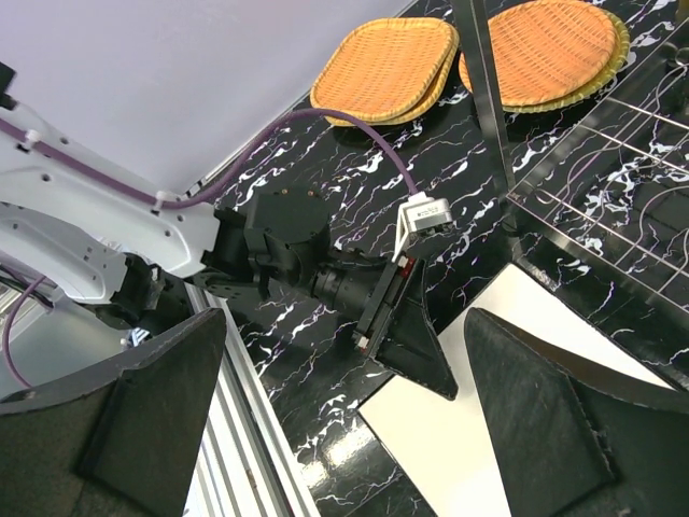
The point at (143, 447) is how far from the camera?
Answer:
approx. 9.1 centimetres
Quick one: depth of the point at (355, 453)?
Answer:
approx. 43.3 centimetres
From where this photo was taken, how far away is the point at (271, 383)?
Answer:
approx. 51.5 centimetres
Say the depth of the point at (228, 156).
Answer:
approx. 81.2 centimetres
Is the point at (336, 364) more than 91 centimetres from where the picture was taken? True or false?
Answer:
false
